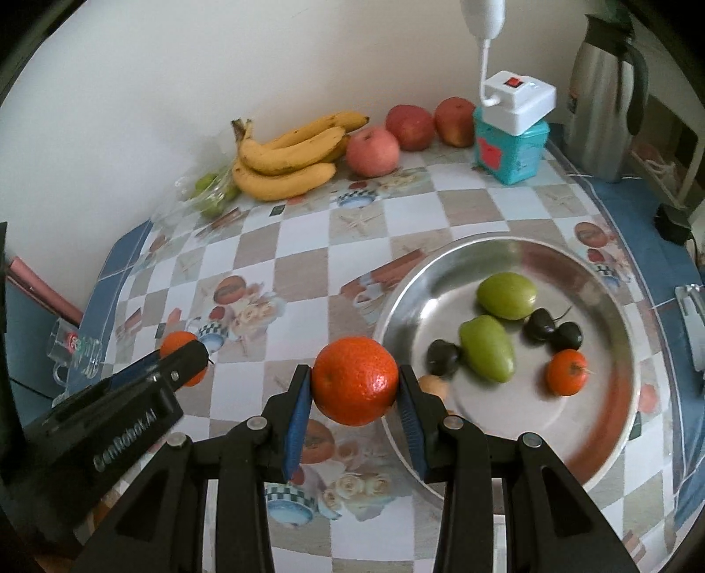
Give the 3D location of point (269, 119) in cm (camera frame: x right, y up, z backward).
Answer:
(-14.2, 31.5, -37.2)

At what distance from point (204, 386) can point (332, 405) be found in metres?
0.219

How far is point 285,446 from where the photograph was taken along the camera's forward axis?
0.073 meters

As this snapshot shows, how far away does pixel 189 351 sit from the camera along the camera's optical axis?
0.426 ft

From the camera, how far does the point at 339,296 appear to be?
0.856 feet

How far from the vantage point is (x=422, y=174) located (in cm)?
31.6

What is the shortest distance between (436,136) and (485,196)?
164 mm

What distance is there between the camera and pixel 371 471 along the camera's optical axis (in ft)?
0.588

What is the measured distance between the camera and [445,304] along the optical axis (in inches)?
8.89

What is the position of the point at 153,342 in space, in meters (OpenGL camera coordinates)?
(-0.282, -0.056, -0.309)

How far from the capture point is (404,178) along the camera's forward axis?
320mm

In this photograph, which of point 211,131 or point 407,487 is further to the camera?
point 211,131

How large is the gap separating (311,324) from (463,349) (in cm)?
14.1

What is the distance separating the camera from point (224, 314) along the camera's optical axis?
0.293 m

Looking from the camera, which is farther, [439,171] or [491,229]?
[439,171]

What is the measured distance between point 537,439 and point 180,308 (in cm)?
39.6

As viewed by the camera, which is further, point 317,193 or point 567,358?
point 317,193
